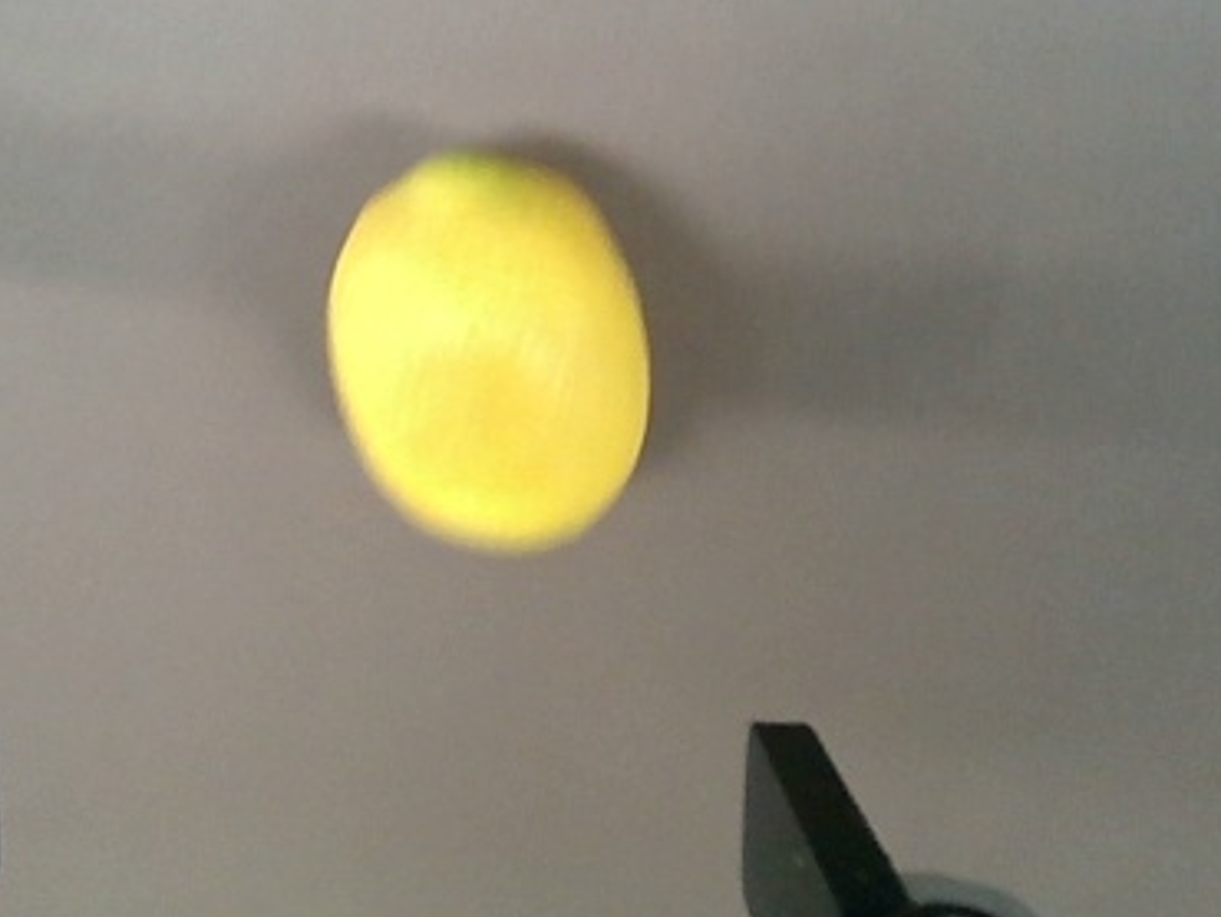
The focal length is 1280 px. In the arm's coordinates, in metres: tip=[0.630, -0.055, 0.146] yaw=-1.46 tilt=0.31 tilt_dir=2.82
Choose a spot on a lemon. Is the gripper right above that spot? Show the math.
Lemon: pixel (486, 347)
Where the gripper would land: (462, 442)
Gap right in the picture ≈ 0.005 m
Gap up in the picture ≈ 0.021 m
Picture right, in the arm's axes = (cos(yaw), sin(yaw)) = (cos(-1.46), sin(-1.46)) = (0.111, -0.994)
Picture up, in the arm's axes = (-sin(yaw), cos(yaw)) = (0.994, 0.111)
Move = gap right · picture right + gap up · picture up = 0.005 · (0.111, -0.994) + 0.021 · (0.994, 0.111) = (0.021, -0.003) m
New position = tip + move = (0.630, -0.055) + (0.021, -0.003) = (0.651, -0.058) m
Length of the move = √(0.021² + (-0.003)²) = 0.021 m
Lined up (within 0.02 m)? 0.021 ≥ 0.02, so no
